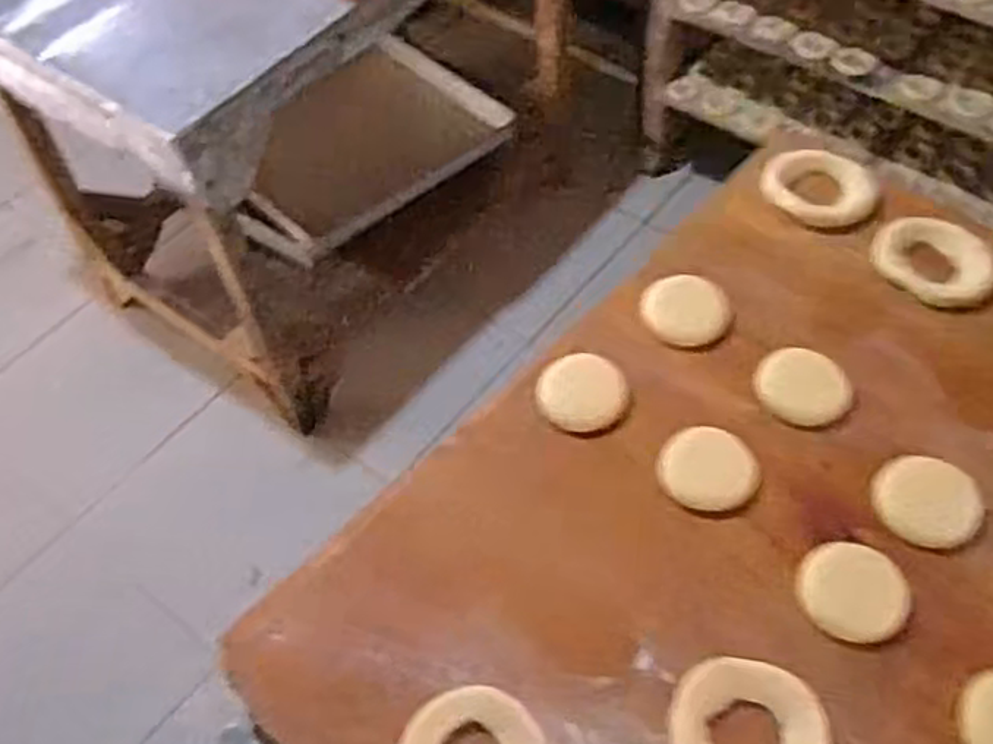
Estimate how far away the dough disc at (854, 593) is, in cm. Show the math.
Edges: (795, 592), (911, 592)
Actual span ≈ 6.8 cm
Span in the image = 911 - 795 = 116 px
Focal length ≈ 970 px
Depth = focal length * actual span / span in the image = 970 * 6.8 / 116 = 56.9 cm
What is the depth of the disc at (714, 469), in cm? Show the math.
Edges: (656, 469), (760, 469)
Actual span ≈ 6.7 cm
Span in the image = 760 - 656 = 104 px
Depth = focal length * actual span / span in the image = 970 * 6.7 / 104 = 62.5 cm
